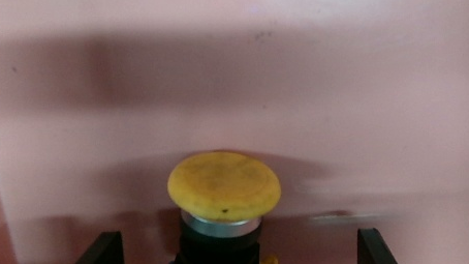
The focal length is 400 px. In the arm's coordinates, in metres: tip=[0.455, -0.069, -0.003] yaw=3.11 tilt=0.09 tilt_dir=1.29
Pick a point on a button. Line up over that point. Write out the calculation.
Button: at (222, 204)
Going straight down, the gripper lands at: (241, 242)
Error right in the image ≈ -0.005 m
Error up in the image ≈ 0.027 m
Image right, in the arm's axes = (cos(yaw), sin(yaw)) = (cos(3.11), sin(3.11)) = (-1.000, 0.032)
Image up, in the arm's axes = (-sin(yaw), cos(yaw)) = (-0.032, -1.000)
Move = error right × image right + error up × image up = -0.005 × (-1.000, 0.032) + 0.027 × (-0.032, -1.000) = (0.004, -0.027) m
Target = tip + move = (0.455, -0.069) + (0.004, -0.027) = (0.459, -0.096) m
Distance to move = √(0.004² + (-0.027)²) = 0.027 m
Lined up to begin with (within 0.02 m)? 0.027 ≥ 0.02, so no
